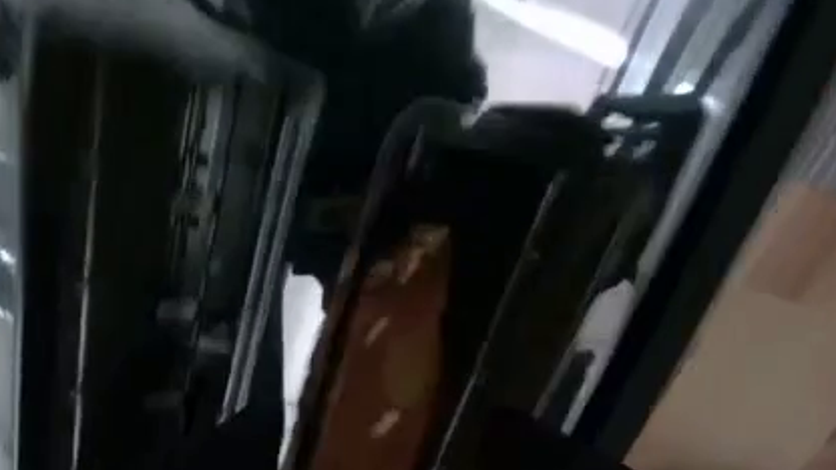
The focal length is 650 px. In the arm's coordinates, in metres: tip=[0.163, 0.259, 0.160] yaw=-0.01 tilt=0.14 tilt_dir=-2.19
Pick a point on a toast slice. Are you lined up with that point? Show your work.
Toast slice: pixel (358, 438)
Spot straight below the gripper: (391, 436)
Offset right in the picture ≈ -0.005 m
Offset up in the picture ≈ 0.003 m
Picture right, in the arm's axes = (cos(yaw), sin(yaw)) = (cos(-0.01), sin(-0.01)) = (1.000, -0.010)
Picture up, in the arm's axes = (-sin(yaw), cos(yaw)) = (0.010, 1.000)
Move = offset right × picture right + offset up × picture up = -0.005 × (1.000, -0.010) + 0.003 × (0.010, 1.000) = (-0.005, 0.003) m
New position = tip + move = (0.163, 0.259) + (-0.005, 0.003) = (0.158, 0.262) m
Distance to move = √((-0.005)² + 0.003²) = 0.006 m
Lined up (within 0.02 m)? 0.006 < 0.02, so yes
